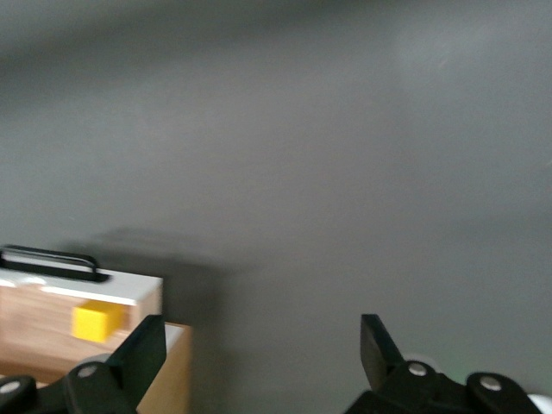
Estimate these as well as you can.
- the block seen at x=96, y=321 distance to camera: 19.6 inches
- nearer item, the spot at x=452, y=122 vs the spot at x=22, y=177: the spot at x=452, y=122
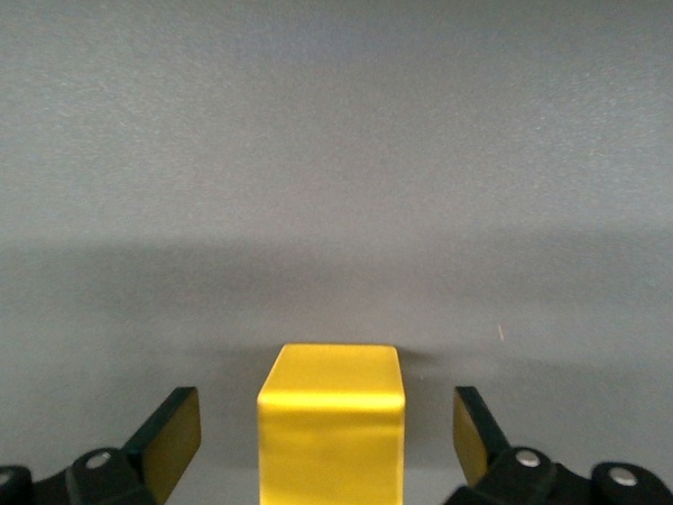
- the block seen at x=331, y=425 distance to camera: 5.7 inches
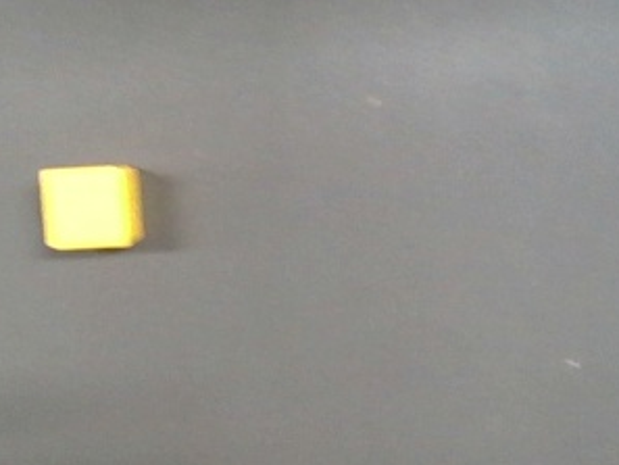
- the block seen at x=88, y=207 distance to camera: 19.9 inches
